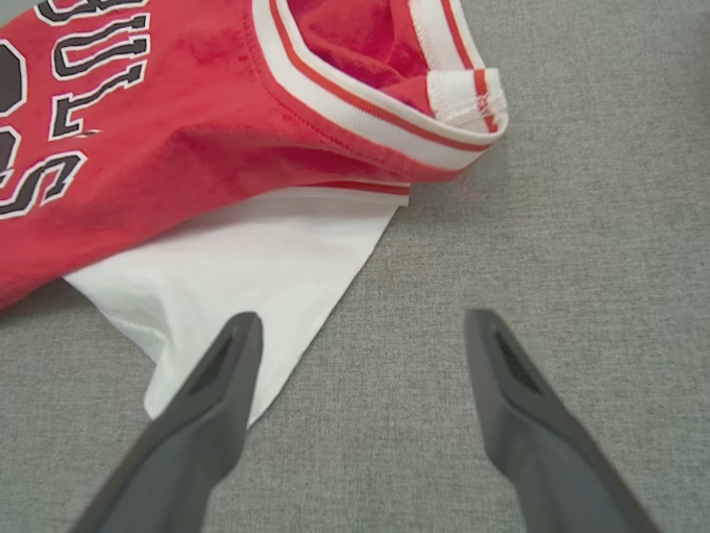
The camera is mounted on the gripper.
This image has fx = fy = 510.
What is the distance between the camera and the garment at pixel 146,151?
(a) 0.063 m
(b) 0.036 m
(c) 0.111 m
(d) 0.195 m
(d) 0.195 m
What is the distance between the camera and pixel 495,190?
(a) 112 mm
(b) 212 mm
(b) 212 mm
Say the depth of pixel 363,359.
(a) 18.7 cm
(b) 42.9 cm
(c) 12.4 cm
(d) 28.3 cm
(a) 18.7 cm
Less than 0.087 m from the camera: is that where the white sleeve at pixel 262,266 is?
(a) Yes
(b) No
(b) No
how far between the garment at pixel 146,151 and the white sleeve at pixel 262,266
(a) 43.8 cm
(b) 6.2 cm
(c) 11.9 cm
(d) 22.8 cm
(b) 6.2 cm
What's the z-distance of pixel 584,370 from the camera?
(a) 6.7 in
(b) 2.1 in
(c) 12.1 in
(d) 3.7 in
(a) 6.7 in
